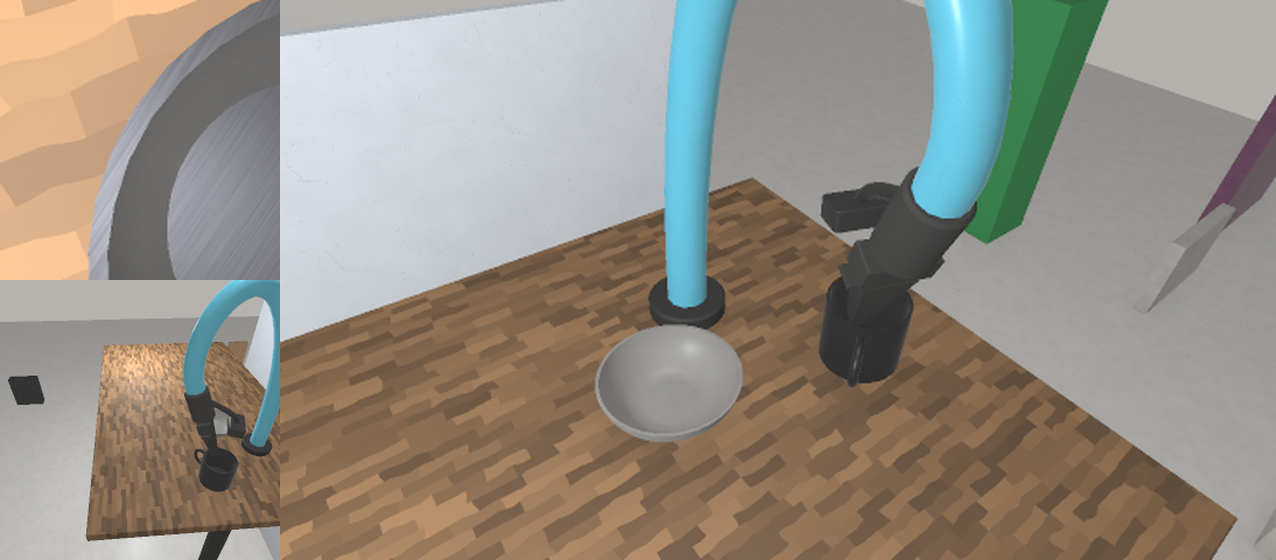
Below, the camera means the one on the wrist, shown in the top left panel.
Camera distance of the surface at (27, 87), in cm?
18.0 cm

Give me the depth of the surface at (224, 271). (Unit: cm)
16.3 cm

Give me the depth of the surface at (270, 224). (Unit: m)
0.162 m

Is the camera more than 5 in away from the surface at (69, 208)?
Yes

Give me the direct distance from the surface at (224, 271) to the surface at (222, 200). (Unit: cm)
2.1 cm

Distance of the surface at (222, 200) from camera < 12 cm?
No

